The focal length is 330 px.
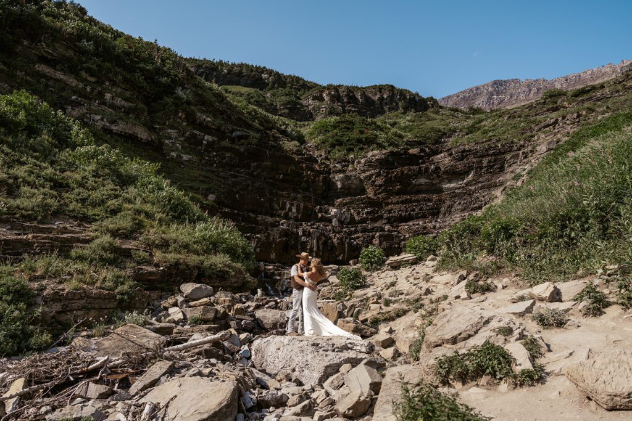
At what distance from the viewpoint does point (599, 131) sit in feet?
52.9

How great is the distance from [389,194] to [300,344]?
17.4 meters

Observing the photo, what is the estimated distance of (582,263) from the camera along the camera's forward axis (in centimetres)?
643

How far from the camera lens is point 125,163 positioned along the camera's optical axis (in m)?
13.7

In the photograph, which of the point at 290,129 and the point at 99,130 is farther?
the point at 290,129

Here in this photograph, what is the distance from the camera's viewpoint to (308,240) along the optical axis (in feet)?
60.1

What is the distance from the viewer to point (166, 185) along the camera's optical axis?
13.4 metres

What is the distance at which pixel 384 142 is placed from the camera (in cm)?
2809

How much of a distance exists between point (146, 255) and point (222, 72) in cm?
5322

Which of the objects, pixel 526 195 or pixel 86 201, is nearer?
pixel 86 201

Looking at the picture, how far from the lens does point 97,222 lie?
9094 millimetres

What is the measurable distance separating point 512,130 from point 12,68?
30.8 meters

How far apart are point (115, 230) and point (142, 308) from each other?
9.29 feet

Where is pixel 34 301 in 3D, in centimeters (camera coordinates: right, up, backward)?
(-506, -163, -600)

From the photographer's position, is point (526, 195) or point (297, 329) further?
point (526, 195)

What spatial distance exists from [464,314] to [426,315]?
160 centimetres

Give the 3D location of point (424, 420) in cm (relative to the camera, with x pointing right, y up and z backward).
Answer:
(108, -208, -329)

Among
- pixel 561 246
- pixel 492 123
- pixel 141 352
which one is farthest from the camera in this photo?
pixel 492 123

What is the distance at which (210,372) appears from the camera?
194 inches

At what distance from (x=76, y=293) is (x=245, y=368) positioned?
3.83 metres

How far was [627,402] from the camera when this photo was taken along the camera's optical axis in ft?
9.78

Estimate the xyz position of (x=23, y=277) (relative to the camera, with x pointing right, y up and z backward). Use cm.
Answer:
(-549, -125, -626)

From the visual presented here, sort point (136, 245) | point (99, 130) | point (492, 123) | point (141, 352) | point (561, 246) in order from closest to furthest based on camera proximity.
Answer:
point (141, 352)
point (561, 246)
point (136, 245)
point (99, 130)
point (492, 123)
